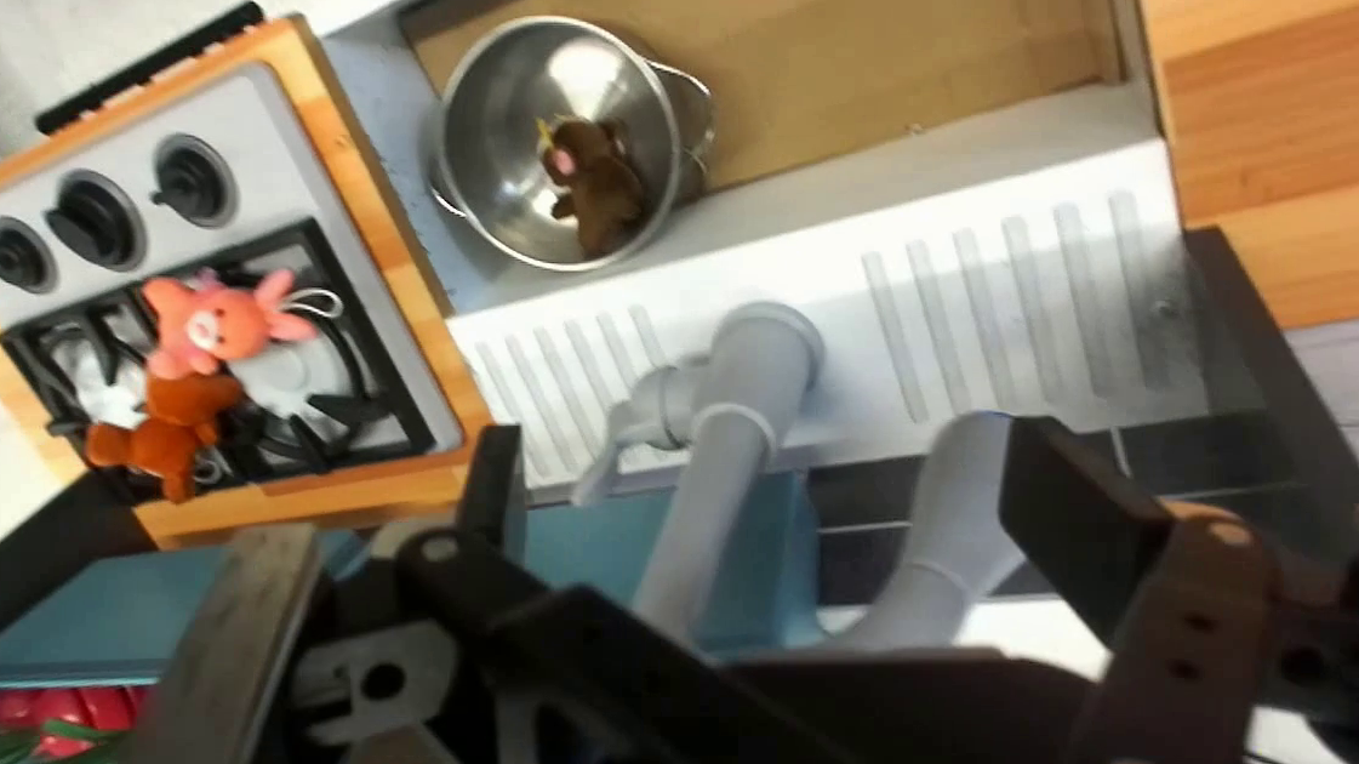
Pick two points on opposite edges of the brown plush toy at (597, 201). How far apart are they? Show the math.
Physical size ≈ 6.8 cm
Edges: (582, 120), (607, 253)
Apparent size = √((607 - 582)² + (253 - 120)²) = 135 px
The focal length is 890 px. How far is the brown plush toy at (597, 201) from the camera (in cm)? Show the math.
Distance = focal length · physical size / apparent size = 890 · 6.8 / 135 = 44.8 cm
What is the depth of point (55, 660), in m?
0.49
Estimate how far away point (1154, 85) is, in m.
0.31
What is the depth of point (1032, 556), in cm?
15.2
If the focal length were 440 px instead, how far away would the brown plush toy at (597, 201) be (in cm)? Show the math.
Distance = focal length · physical size / apparent size = 440 · 6.8 / 135 = 22.2 cm
